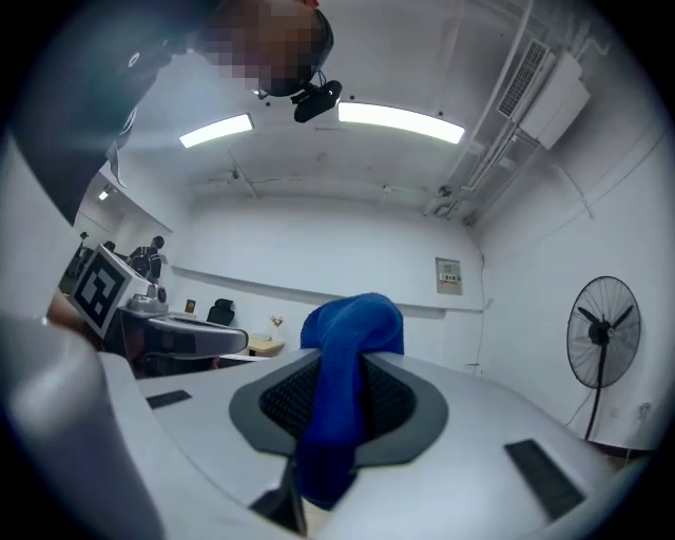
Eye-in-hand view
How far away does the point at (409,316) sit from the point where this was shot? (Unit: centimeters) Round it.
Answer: 188cm, roughly.
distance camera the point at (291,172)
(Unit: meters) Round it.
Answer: The point at (291,172) sits about 2.28m away.
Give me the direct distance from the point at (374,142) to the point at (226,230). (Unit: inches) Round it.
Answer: Straight line: 109in.
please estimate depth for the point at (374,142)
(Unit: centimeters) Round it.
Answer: About 166cm.
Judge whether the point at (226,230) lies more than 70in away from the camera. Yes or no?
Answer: Yes
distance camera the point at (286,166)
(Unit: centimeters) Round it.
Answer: It's 218cm away.
